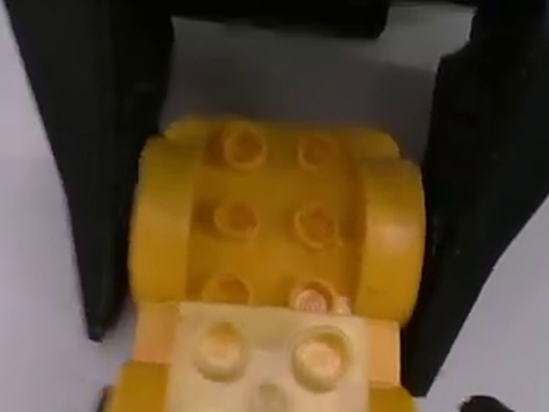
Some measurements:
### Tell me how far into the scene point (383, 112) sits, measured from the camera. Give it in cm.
17.8 cm

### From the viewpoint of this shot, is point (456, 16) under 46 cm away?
yes

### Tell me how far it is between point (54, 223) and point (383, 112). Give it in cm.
8.6 cm

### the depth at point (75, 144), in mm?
122 mm

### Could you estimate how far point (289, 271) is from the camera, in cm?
14.0 cm

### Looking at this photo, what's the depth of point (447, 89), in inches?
6.3 in

